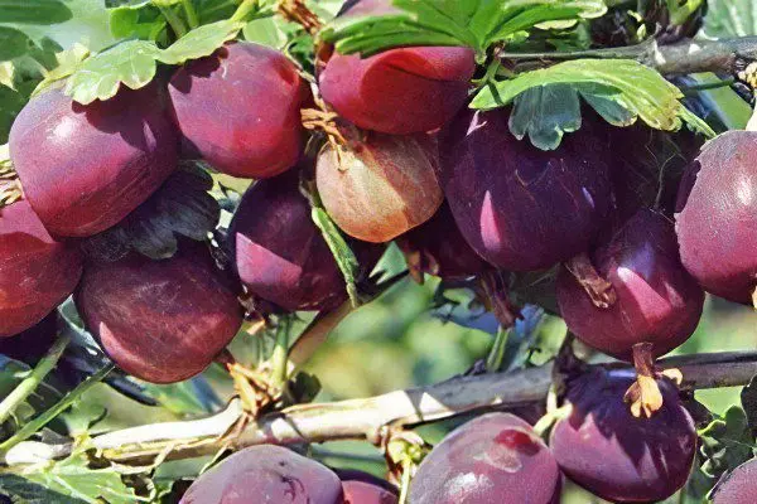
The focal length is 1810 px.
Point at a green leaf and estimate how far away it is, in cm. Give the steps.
Position in the image: (604, 90)
Edge pixels: (483, 87), (713, 132)
Size in pixels = √((713 - 483)² + (132 - 87)²) = 234 px
Real size ≈ 2.6 cm
Distance = focal length · real size / size in pixels = 1810 · 2.6 / 234 = 20.1 cm
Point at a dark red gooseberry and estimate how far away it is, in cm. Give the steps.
Position in the image: (524, 192)
Edge pixels: (440, 155), (602, 224)
Size in pixels = √((602 - 440)² + (224 - 155)²) = 176 px
Real size ≈ 2.0 cm
Distance = focal length · real size / size in pixels = 1810 · 2.0 / 176 = 20.6 cm
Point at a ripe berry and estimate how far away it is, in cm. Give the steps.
Position in the image: (722, 217)
Edge pixels: (721, 296), (723, 134)
Size in pixels = √((723 - 721)² + (296 - 134)²) = 162 px
Real size ≈ 1.8 cm
Distance = focal length · real size / size in pixels = 1810 · 1.8 / 162 = 20.1 cm
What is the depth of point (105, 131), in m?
0.21
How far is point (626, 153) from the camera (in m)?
0.21
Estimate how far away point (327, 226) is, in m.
0.22
